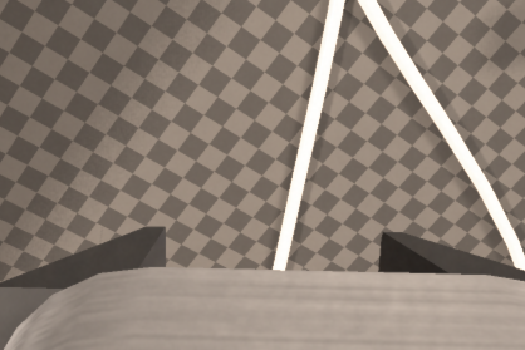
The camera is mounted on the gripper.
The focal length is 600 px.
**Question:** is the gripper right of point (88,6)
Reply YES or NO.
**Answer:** YES

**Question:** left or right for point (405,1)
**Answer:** Right

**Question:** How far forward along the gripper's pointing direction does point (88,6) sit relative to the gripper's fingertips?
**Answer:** 8.2 centimeters

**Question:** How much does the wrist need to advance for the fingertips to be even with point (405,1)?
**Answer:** 9.8 centimeters

